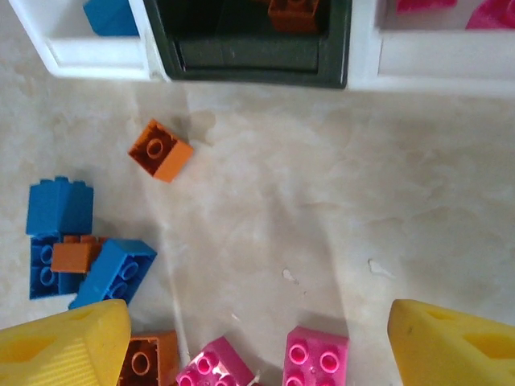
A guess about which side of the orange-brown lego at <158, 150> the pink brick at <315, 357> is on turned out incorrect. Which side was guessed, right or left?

left

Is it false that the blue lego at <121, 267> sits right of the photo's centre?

yes

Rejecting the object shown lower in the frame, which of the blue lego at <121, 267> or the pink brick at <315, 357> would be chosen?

the blue lego

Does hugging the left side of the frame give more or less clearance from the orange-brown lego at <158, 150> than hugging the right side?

less

